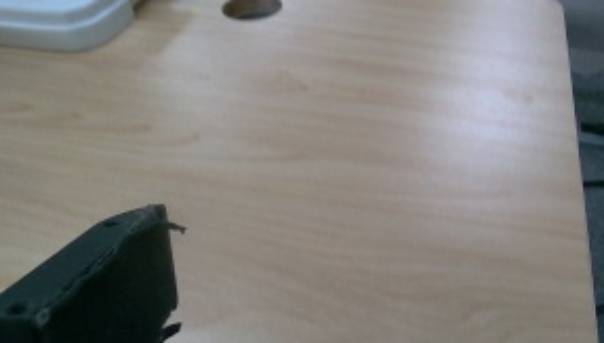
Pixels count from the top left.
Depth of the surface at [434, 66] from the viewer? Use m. 0.313 m
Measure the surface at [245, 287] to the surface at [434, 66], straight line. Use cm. 20.4 cm
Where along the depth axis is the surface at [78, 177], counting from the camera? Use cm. 26.0 cm
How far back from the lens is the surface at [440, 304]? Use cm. 18.5 cm
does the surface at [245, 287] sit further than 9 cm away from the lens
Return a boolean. True
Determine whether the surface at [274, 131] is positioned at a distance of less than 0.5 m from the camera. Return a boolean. True
